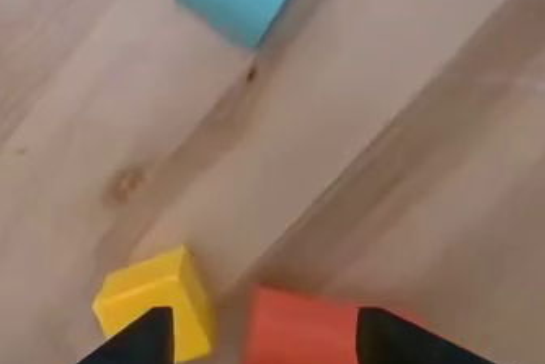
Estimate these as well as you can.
vertical offset, wrist-cam image, gripper line to the red block near (305, 337)
(Unit: meters)
Answer: 0.032 m down
hmm, the red block near (305, 337)... left of my hand or right?
Answer: right
Tell me the along-axis distance from the gripper's tips to the red block near (305, 337). (Unit: meters)
Answer: about 0.054 m
